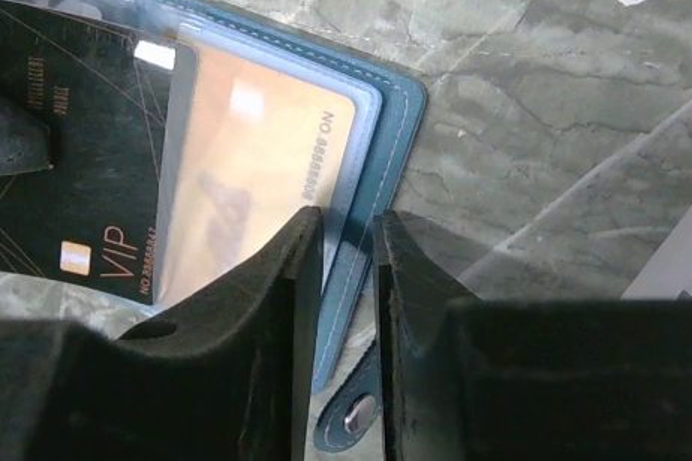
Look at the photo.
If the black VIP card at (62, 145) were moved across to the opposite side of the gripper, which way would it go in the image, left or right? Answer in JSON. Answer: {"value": "right"}
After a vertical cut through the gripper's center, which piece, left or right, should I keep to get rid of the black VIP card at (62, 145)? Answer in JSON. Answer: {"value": "right"}
